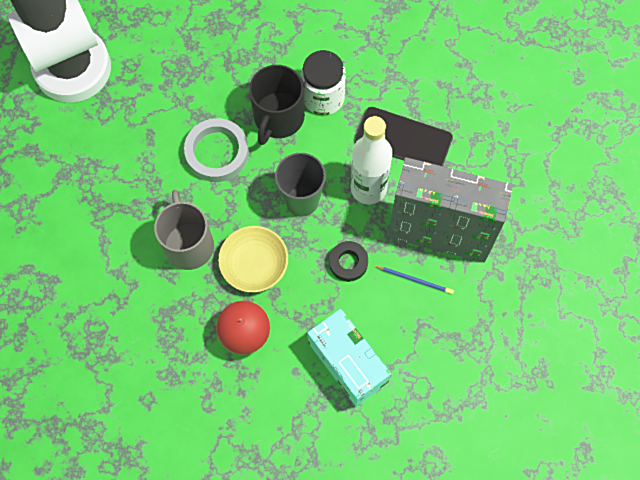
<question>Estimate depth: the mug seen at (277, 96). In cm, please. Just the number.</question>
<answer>164</answer>
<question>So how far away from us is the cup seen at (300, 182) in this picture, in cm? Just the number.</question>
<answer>158</answer>
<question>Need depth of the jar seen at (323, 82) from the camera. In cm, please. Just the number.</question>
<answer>154</answer>
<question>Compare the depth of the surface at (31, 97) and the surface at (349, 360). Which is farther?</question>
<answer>surface at (31, 97)</answer>
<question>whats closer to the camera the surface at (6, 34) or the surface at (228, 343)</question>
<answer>surface at (228, 343)</answer>
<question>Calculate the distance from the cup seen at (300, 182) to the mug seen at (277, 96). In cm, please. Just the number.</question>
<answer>17</answer>
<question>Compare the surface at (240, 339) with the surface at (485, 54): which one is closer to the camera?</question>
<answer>surface at (240, 339)</answer>
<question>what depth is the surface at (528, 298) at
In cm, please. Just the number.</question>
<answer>153</answer>
